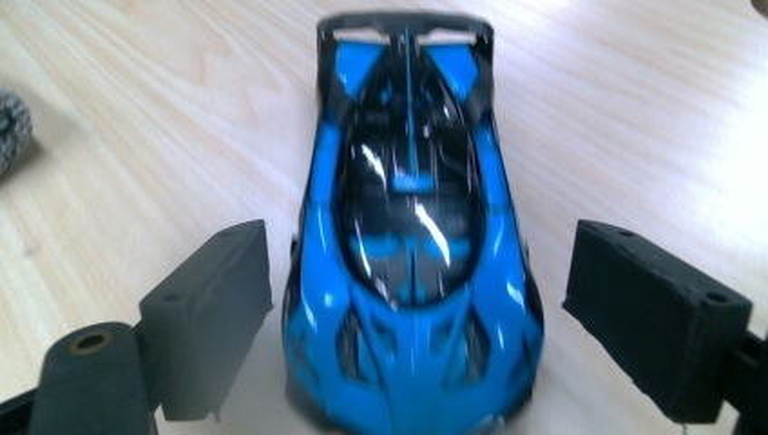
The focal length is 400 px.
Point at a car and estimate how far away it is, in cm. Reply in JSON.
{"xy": [413, 318], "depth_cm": 10.0}
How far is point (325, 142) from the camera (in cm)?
13.0
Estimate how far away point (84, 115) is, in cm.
16.8
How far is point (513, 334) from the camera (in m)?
0.098
